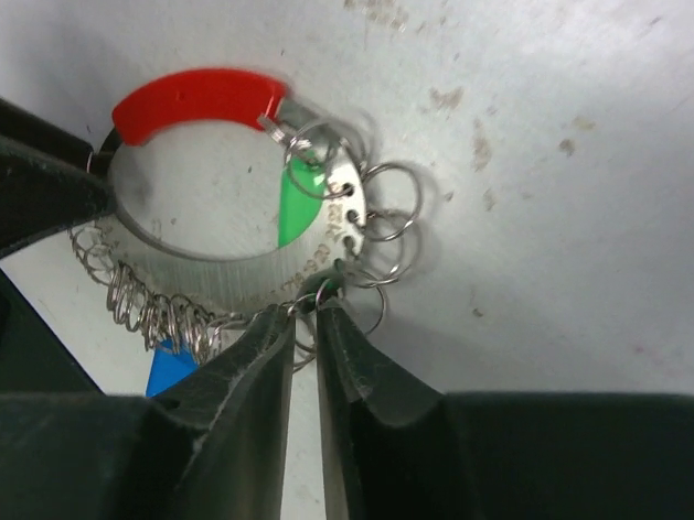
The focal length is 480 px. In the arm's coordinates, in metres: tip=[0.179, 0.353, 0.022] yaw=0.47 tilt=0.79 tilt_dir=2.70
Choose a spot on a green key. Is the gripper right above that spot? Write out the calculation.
Green key: pixel (296, 201)
Going straight down, the gripper lands at: (318, 303)
Error right in the image ≈ -0.011 m
Error up in the image ≈ 0.032 m
Image right, in the arm's axes = (cos(yaw), sin(yaw)) = (cos(0.47), sin(0.47)) = (0.892, 0.453)
Image up, in the arm's axes = (-sin(yaw), cos(yaw)) = (-0.453, 0.892)
Move = error right · image right + error up · image up = -0.011 · (0.892, 0.453) + 0.032 · (-0.453, 0.892) = (-0.024, 0.024) m
Target = tip + move = (0.179, 0.353) + (-0.024, 0.024) = (0.155, 0.377) m
Length of the move = √((-0.024)² + 0.024²) = 0.034 m
Lined up (within 0.02 m)? 0.034 ≥ 0.02, so no
